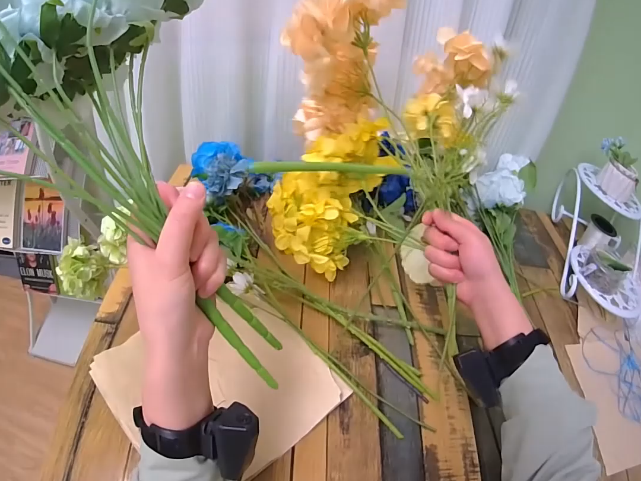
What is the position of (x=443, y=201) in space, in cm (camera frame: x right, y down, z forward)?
(14.7, -4.8, 42.4)

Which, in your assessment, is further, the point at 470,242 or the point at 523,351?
the point at 470,242

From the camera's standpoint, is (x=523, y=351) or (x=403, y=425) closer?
(x=523, y=351)

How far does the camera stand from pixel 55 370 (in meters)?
1.26

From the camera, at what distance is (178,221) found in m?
0.22

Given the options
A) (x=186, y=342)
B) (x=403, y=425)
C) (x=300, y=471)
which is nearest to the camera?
(x=186, y=342)

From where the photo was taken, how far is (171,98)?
82.3cm

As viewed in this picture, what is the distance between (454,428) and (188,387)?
1.274 feet

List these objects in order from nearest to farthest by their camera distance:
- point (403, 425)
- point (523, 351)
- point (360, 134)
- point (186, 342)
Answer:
point (186, 342)
point (523, 351)
point (403, 425)
point (360, 134)

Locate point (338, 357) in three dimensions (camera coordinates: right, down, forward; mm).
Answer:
(26, 171, 518)

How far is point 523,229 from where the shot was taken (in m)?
0.88

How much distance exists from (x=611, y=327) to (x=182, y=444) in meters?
0.87

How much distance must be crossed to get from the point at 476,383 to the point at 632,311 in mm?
574

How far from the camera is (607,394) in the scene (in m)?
0.49

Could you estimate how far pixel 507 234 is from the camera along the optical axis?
747mm

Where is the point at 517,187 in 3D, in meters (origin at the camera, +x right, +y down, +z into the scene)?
(0.427, -0.124, 0.714)

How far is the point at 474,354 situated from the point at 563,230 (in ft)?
2.71

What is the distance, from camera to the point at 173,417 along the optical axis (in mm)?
232

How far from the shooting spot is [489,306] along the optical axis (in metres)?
0.37

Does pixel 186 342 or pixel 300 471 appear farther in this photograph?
pixel 300 471

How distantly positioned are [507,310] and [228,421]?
0.31 metres

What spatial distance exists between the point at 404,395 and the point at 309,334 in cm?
17.1

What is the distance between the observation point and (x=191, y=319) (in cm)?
23.5
